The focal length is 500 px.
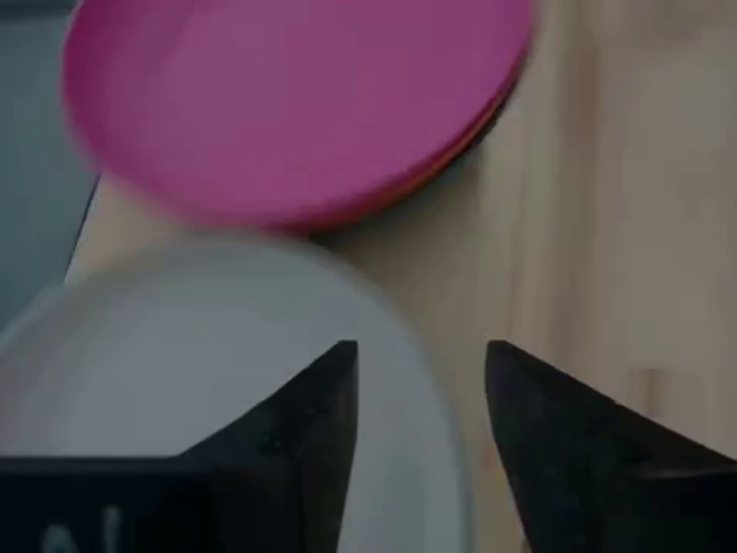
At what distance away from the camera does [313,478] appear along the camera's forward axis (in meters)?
0.065

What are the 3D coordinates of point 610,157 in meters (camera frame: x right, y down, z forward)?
(0.165, -0.081, 0.332)

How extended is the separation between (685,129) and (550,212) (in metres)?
0.108

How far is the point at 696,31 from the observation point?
13.77 inches

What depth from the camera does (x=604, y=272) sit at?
0.307 meters

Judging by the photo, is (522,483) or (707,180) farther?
(707,180)

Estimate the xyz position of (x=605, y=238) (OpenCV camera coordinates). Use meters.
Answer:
(0.153, -0.024, 0.314)

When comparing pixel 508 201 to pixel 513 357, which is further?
pixel 508 201

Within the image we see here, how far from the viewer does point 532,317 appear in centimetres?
30.9

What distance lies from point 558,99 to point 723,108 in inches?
4.25

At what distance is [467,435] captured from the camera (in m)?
0.295

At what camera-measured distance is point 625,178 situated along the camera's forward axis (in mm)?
324

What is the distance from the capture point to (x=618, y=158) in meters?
0.330

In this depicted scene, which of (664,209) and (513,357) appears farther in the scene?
(664,209)

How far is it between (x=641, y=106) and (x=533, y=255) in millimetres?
135

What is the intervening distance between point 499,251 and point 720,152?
6.22 inches

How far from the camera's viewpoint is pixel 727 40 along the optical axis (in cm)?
34.2
